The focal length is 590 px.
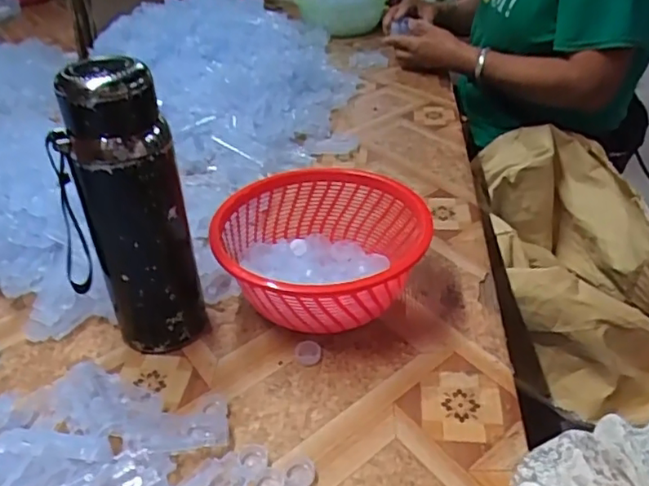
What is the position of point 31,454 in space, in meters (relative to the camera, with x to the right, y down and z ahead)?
(-0.182, 0.131, 0.366)

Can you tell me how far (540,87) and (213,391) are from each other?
2.347 ft

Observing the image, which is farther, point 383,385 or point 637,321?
point 637,321

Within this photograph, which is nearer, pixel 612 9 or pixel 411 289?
pixel 411 289

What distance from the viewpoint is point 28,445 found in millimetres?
369

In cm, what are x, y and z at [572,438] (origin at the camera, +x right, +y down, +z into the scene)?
(14.2, 11.2, 34.0)

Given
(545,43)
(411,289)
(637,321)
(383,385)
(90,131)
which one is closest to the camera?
(90,131)

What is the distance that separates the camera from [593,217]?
942 millimetres

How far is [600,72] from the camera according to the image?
889 mm

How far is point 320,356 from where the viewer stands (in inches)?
18.85

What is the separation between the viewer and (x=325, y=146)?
775mm

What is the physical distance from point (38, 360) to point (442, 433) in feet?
1.084

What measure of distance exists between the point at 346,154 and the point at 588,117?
1.484 feet

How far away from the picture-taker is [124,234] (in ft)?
1.383

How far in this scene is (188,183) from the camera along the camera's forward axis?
0.700m

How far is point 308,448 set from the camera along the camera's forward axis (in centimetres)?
41.1

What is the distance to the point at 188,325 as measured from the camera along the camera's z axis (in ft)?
1.619

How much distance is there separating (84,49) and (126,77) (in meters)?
0.636

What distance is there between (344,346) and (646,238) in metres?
0.578

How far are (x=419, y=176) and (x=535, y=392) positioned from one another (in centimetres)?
31.3

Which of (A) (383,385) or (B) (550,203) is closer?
(A) (383,385)

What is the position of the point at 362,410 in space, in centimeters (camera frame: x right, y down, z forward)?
(2.8, 12.4, 43.9)

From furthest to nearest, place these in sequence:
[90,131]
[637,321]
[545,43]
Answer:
[545,43] > [637,321] > [90,131]
